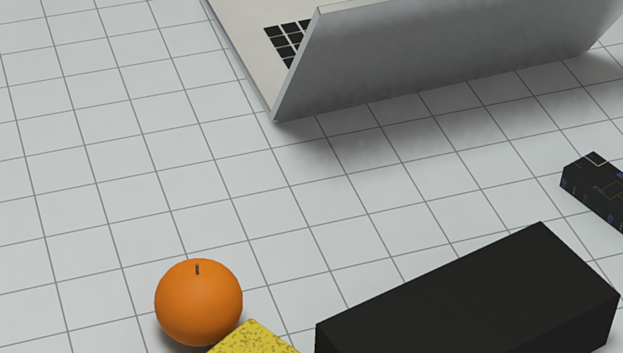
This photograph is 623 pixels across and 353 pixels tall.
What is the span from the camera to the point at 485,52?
43.24 inches

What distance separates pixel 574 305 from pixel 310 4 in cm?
50.2

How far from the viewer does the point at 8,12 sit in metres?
1.223

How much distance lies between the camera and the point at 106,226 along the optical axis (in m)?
0.991

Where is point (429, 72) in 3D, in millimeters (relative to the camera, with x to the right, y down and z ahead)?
(111, -98, 1102)

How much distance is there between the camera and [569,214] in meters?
1.019

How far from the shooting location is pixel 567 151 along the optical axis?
1.082m

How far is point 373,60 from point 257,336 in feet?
0.946

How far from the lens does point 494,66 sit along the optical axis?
1.146 m

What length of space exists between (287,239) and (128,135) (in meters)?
0.199

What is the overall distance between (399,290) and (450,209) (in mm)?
172

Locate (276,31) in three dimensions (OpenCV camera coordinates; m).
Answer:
(-0.036, -0.147, 1.189)

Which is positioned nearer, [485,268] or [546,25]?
[485,268]

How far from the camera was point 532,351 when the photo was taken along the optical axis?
0.846 m

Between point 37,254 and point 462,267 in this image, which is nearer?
point 462,267

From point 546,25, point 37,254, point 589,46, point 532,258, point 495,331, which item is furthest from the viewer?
point 589,46

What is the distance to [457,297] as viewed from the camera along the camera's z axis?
86.3 centimetres
